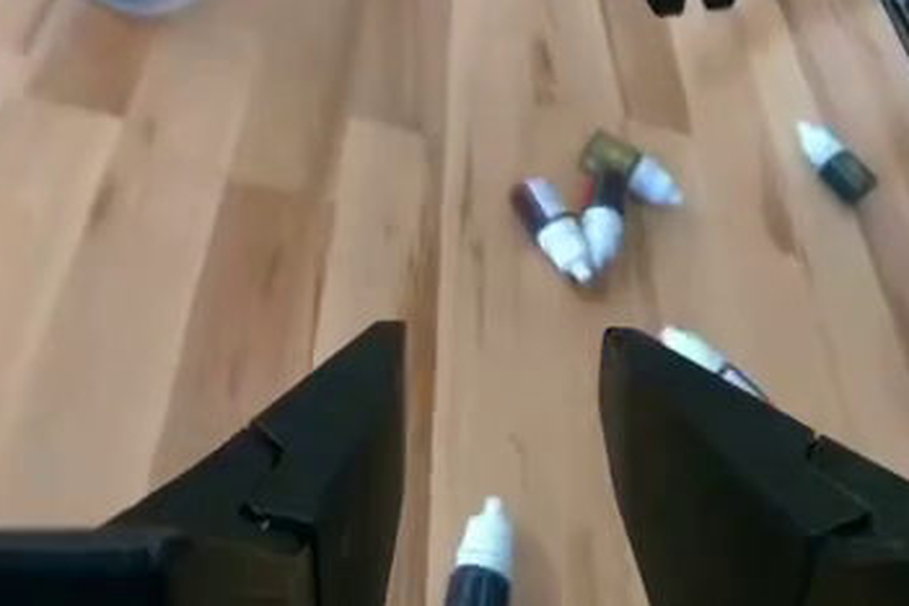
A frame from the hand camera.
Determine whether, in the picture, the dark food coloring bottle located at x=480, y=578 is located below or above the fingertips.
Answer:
In the picture, the dark food coloring bottle located at x=480, y=578 is below the fingertips.
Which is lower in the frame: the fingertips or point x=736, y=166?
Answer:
In the frame, the fingertips appear lower than point x=736, y=166.
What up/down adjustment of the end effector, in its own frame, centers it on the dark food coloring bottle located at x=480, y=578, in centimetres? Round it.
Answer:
13 centimeters down relative to the gripper axis.
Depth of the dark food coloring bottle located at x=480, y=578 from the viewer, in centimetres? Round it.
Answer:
25 centimeters from the camera.
